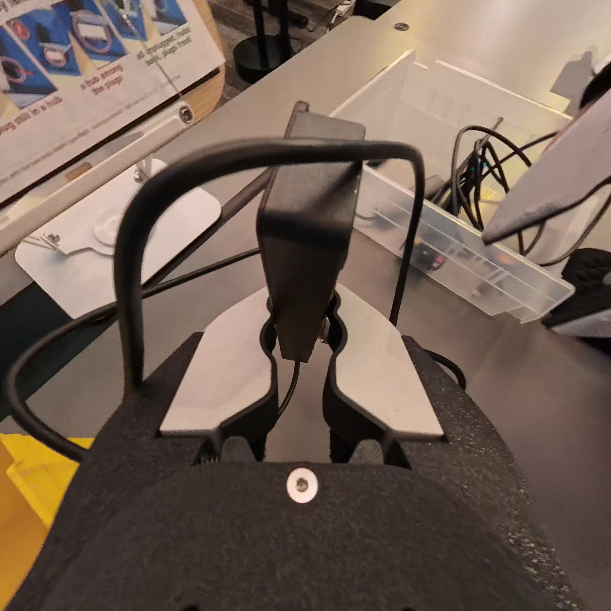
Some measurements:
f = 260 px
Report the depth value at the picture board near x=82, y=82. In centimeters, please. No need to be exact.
~18 cm
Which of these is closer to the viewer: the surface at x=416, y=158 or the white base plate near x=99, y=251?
the surface at x=416, y=158
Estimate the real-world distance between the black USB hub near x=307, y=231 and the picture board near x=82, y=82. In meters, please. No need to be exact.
~0.24 m
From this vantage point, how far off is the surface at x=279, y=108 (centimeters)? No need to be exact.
~44 cm
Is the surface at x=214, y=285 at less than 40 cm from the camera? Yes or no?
yes
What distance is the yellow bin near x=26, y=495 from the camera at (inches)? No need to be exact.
~6 in
